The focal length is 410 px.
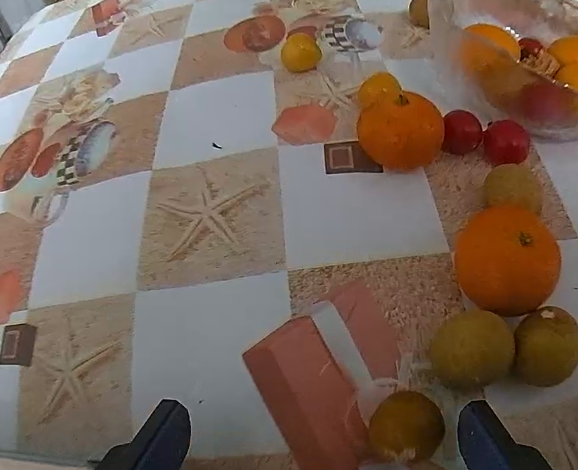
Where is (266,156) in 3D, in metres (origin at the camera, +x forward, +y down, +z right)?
(0.188, -0.037, -0.011)

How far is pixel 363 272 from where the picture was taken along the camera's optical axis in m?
0.15

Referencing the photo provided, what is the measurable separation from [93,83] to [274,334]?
0.748ft

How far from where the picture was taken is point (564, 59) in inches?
6.86

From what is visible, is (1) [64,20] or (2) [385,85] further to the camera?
(1) [64,20]

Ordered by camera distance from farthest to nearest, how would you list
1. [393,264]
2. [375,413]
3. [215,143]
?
[215,143] → [393,264] → [375,413]

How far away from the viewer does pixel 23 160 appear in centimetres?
22.1

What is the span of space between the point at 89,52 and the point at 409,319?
0.31 meters

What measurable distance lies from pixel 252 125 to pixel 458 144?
100mm

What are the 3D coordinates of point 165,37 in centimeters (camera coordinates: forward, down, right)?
(27.0, -14.9, -9.3)

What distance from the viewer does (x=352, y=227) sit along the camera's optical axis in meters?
0.16

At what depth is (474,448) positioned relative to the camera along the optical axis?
0.09 m

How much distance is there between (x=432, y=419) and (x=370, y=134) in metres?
0.11

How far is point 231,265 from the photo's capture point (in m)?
0.16

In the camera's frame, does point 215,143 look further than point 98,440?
Yes

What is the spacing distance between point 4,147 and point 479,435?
31.5 cm

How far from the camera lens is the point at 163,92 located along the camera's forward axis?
0.23m

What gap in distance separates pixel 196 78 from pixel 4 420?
21.1 cm

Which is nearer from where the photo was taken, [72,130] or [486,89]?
[486,89]

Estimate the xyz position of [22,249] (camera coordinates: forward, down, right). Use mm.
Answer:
(182, 2, -141)

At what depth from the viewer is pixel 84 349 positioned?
148 mm

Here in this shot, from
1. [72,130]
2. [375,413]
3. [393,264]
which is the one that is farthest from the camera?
[72,130]

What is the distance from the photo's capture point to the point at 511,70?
0.14 metres
